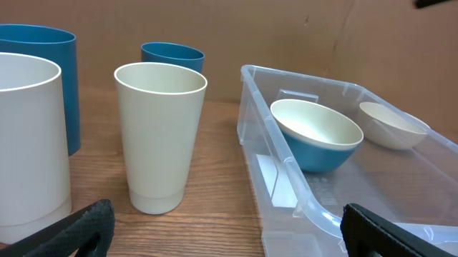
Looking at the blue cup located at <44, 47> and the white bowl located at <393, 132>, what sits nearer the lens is the blue cup.
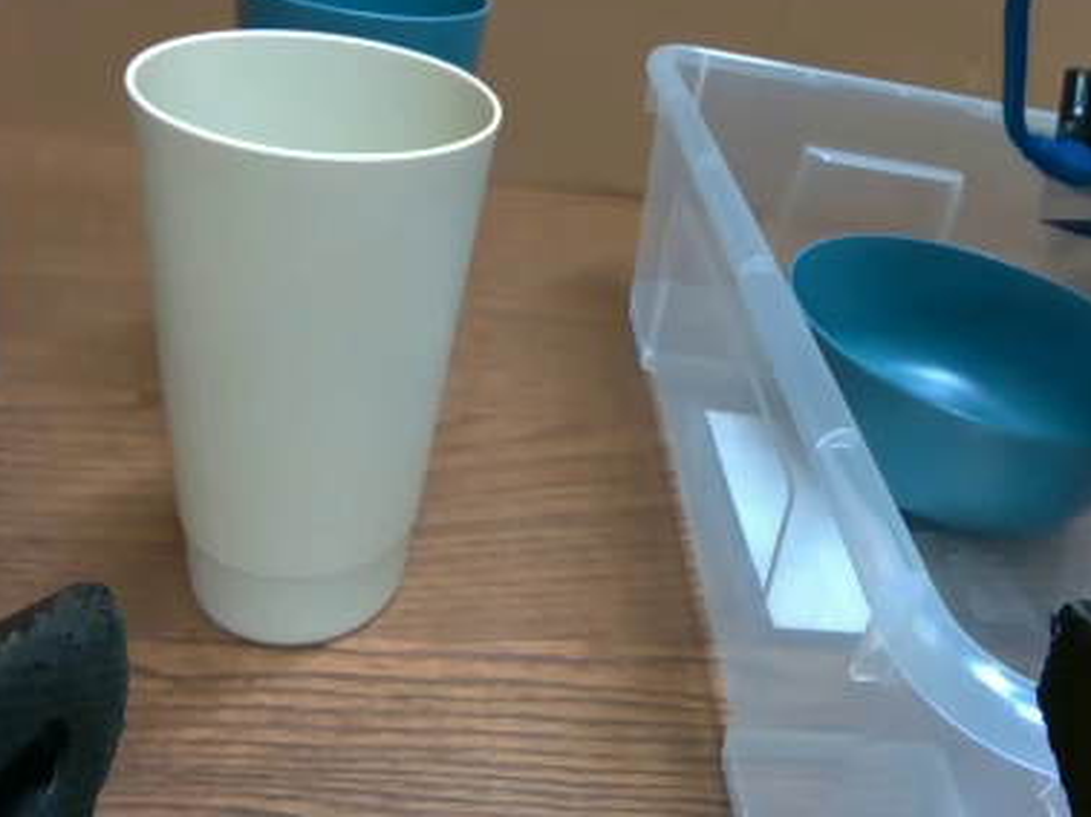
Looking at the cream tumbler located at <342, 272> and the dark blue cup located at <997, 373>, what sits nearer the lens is the cream tumbler.
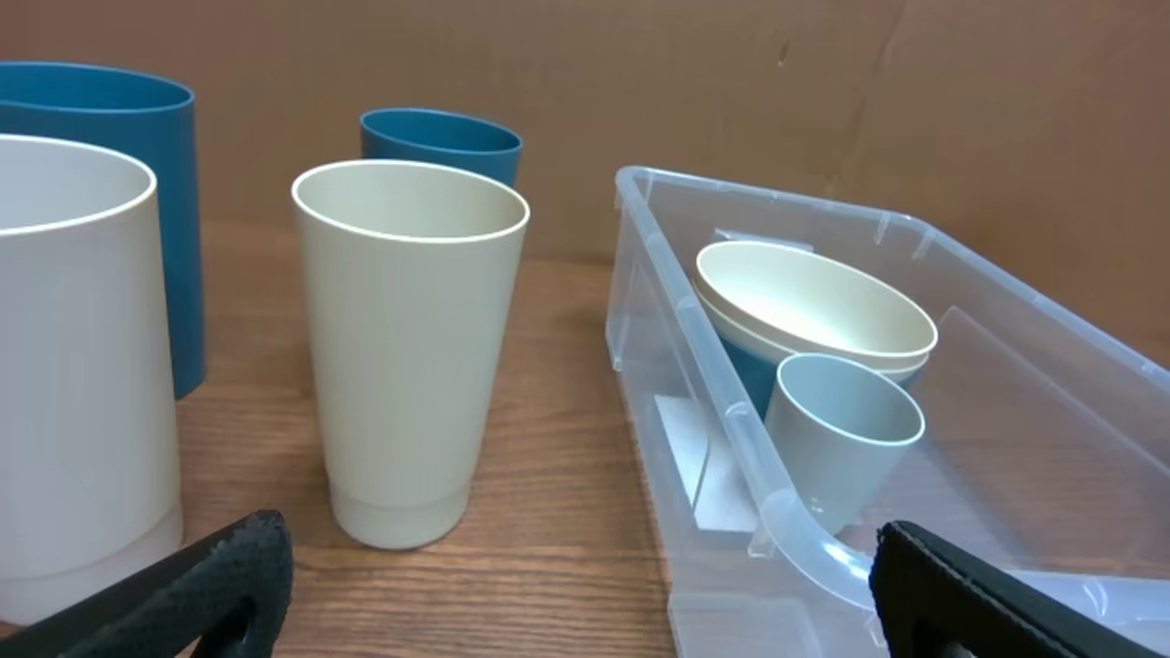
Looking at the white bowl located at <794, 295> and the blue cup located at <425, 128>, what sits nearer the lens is the blue cup.
